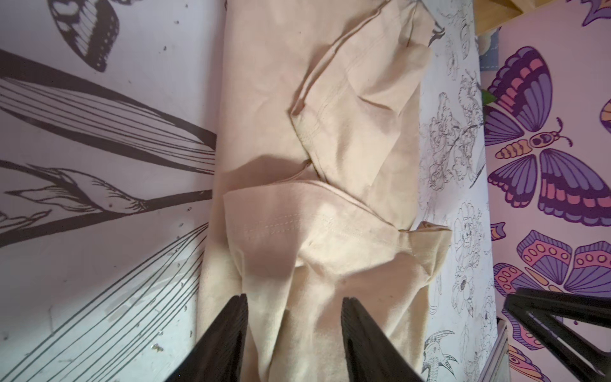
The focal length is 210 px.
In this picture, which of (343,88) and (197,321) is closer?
(197,321)

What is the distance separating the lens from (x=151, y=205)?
111 mm

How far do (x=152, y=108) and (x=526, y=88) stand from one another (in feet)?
1.951

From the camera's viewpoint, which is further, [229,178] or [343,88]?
[343,88]

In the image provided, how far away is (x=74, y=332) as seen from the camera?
0.310ft

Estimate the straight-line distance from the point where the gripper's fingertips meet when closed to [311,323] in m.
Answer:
0.053

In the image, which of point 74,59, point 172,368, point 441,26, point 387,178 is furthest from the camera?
point 441,26

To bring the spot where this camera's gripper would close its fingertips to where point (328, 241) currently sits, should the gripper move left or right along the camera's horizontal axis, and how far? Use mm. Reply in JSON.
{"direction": "right", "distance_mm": 23}

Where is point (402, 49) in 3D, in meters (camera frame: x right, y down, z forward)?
(0.108, -0.130, 0.217)

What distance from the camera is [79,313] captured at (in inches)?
3.76

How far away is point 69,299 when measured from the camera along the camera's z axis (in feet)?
0.307

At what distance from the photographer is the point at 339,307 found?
0.155m

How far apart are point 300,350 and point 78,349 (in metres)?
0.108

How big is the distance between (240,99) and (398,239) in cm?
18.8

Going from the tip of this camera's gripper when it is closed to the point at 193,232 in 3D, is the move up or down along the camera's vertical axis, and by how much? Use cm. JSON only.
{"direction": "up", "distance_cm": 2.6}

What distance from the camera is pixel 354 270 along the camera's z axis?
17.9 cm

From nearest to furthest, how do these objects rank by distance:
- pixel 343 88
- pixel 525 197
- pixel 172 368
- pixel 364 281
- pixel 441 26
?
1. pixel 172 368
2. pixel 343 88
3. pixel 364 281
4. pixel 441 26
5. pixel 525 197

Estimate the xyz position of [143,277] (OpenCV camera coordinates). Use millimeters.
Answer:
(-78, 43, 109)

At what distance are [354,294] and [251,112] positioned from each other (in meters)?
0.151

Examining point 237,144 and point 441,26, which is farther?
point 441,26

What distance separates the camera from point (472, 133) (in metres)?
0.380

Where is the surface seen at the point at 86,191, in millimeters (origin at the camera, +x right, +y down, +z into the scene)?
(-95, 2, 97)

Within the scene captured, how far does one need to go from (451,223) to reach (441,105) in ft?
0.547

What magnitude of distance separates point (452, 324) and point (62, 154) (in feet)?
1.561

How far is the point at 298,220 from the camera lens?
127 millimetres

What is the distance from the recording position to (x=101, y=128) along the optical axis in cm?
10.0

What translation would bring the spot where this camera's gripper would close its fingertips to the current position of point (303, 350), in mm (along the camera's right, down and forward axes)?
(4, 43, 35)
